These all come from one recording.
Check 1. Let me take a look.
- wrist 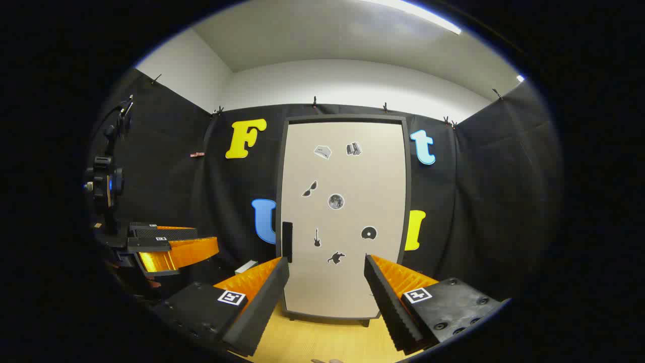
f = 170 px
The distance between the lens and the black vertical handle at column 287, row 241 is eighteen inches.
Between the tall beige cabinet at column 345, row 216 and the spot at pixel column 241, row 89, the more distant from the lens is the spot at pixel column 241, row 89.
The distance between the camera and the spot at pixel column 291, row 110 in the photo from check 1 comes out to forty-one inches.
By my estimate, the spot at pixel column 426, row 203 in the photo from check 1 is forty-two inches from the camera.
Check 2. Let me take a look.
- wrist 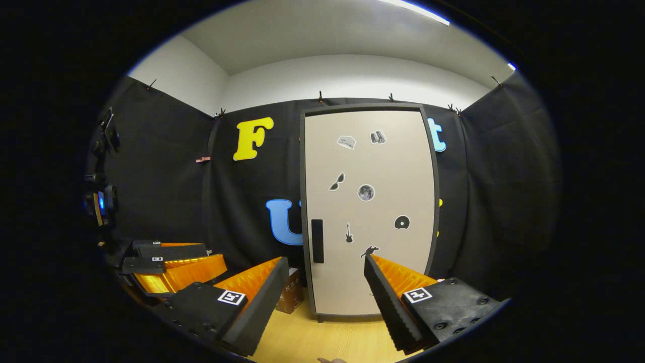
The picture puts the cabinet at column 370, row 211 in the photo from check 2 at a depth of sixteen inches.
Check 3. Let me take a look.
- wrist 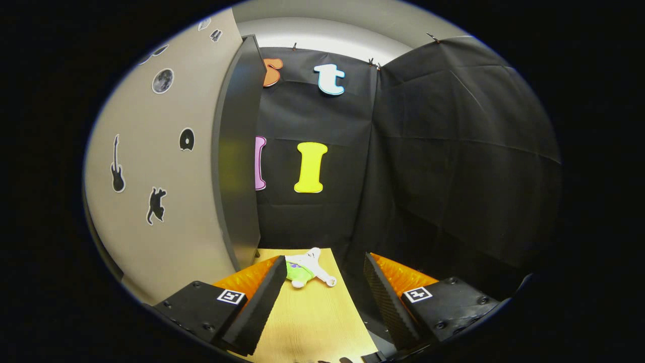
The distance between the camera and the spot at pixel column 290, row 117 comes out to thirty inches.
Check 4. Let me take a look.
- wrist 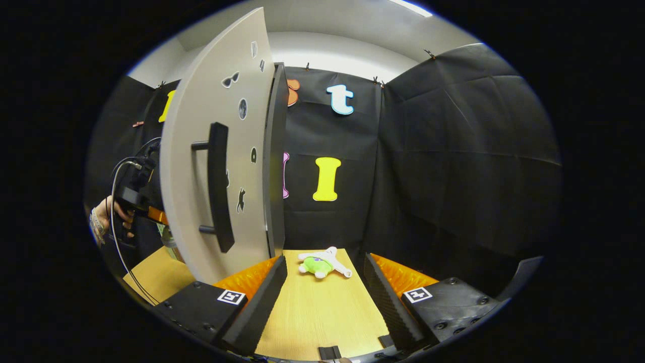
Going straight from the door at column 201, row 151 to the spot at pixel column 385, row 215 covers forty-two inches.
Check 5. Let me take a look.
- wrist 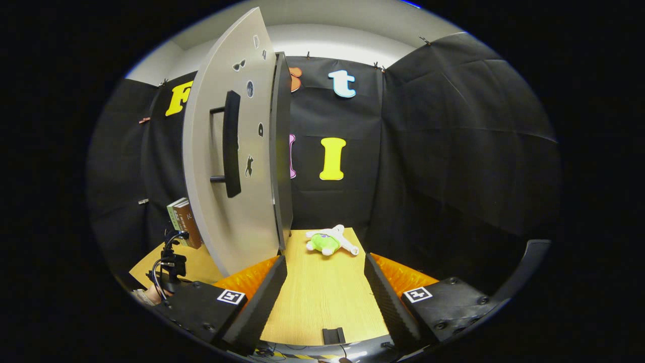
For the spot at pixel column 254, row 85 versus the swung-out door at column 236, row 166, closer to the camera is the swung-out door at column 236, row 166.
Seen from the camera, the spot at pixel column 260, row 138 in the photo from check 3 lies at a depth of twenty-eight inches.
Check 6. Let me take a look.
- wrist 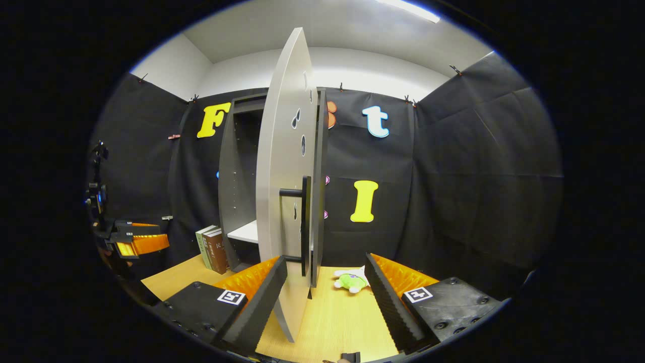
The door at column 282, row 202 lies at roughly eight inches from the camera.
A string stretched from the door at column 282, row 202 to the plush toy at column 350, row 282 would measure twenty-six inches.
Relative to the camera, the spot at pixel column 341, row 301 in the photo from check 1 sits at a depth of sixteen inches.
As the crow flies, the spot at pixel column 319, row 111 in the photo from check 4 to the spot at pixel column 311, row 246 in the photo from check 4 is forty-one inches.
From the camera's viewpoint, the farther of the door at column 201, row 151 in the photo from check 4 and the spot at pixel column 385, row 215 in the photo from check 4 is the spot at pixel column 385, row 215 in the photo from check 4.
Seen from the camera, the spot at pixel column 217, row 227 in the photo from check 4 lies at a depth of five inches.
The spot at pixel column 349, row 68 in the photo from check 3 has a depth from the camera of thirty inches.
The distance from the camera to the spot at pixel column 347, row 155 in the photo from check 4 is forty inches.
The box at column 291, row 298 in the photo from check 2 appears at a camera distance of twenty-three inches.
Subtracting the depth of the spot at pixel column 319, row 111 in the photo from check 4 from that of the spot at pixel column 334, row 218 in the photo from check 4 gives six inches.
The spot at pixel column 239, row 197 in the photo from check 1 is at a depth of thirty-nine inches.
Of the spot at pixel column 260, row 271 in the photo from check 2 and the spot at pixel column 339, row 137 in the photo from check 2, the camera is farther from the spot at pixel column 339, row 137 in the photo from check 2.
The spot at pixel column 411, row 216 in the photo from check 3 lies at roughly twenty-five inches from the camera.
